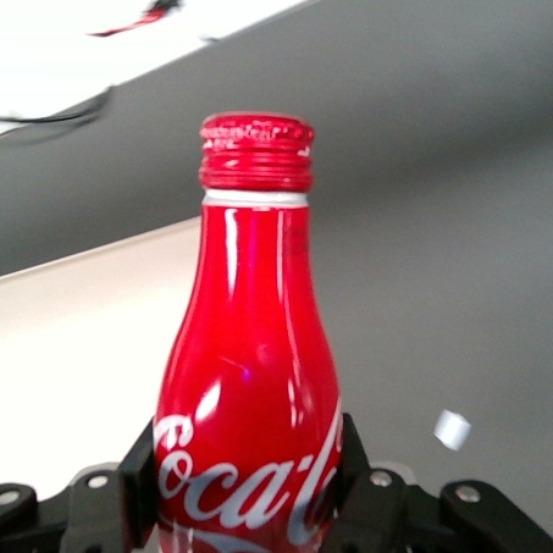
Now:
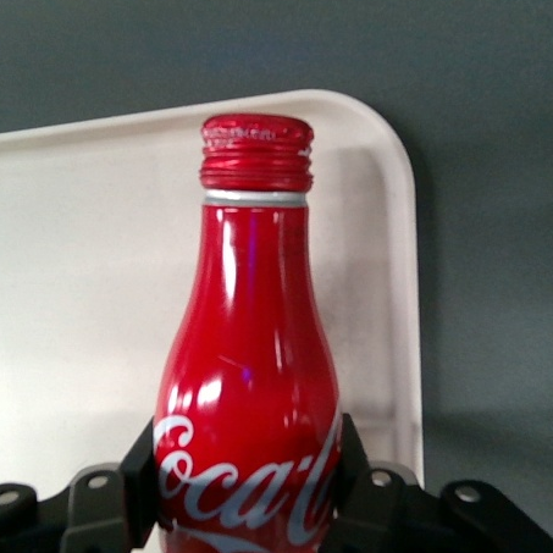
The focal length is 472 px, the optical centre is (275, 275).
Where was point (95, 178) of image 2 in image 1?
[135, 263]
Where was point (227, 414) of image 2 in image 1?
moved
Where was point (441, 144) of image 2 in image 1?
hidden
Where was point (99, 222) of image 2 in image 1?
[139, 280]
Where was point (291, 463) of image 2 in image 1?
moved
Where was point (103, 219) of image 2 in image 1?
[141, 278]
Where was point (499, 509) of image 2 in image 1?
on the gripper
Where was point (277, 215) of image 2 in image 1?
moved
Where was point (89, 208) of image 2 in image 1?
[134, 275]
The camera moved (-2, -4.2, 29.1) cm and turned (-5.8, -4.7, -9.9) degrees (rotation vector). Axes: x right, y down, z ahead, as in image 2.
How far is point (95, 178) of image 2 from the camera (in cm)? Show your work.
Match in image 1: (135, 263)
Lens distortion: small
With the camera's turn undone = (135, 263) rotated by (5.8, 4.7, 9.9) degrees = (183, 195)
Shift in x = 183 - 95 = 88 px
Pixels from centre = 183 - 275 = -92 px
Depth = (focal length · move right - pixels from centre · move ahead) / shift = (472 · (-2) - (-92) · 29.1) / 88 = (-944 - (-2677.2)) / 88 = 1733.2 / 88 = 19.7 cm
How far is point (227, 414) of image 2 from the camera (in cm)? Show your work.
Match in image 1: it moved, so can't triangulate
Depth ≈ 11.1 cm
